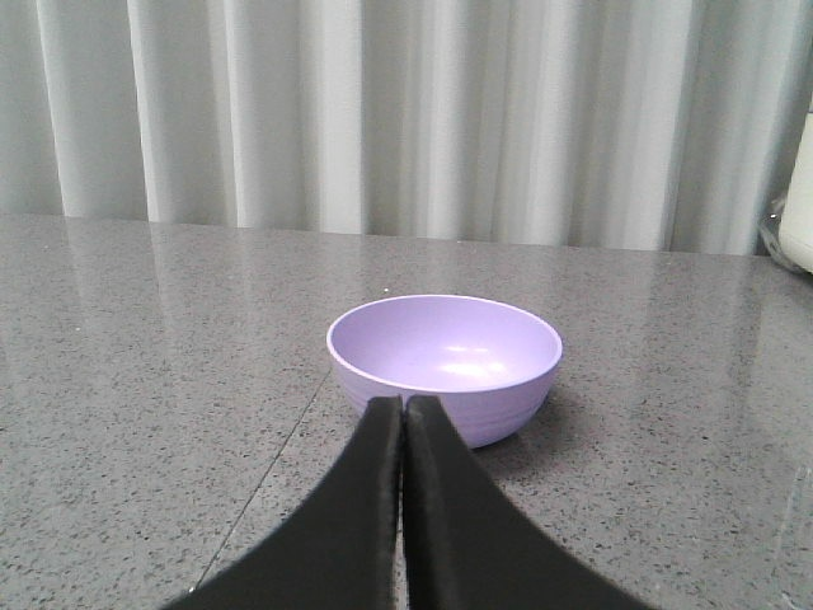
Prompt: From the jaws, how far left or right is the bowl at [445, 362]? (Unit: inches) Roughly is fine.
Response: It's 1 inch right.

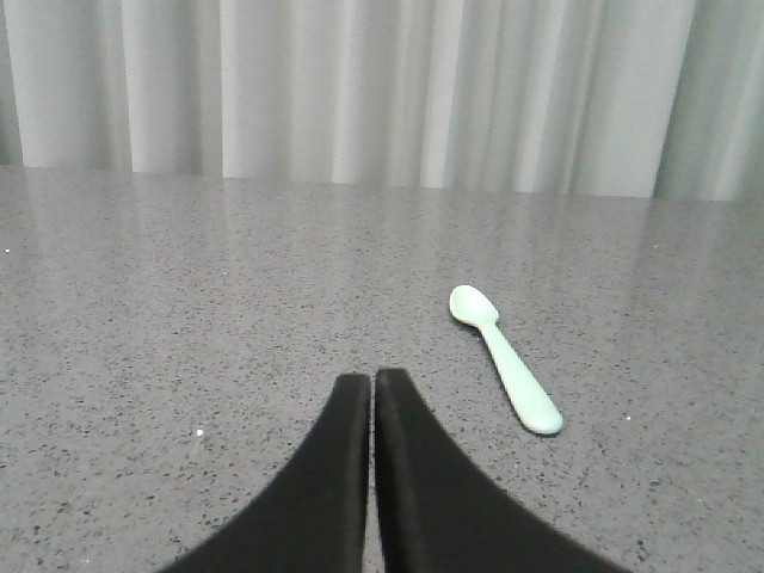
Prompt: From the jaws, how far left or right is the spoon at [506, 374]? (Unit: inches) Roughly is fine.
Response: It's 3 inches right.

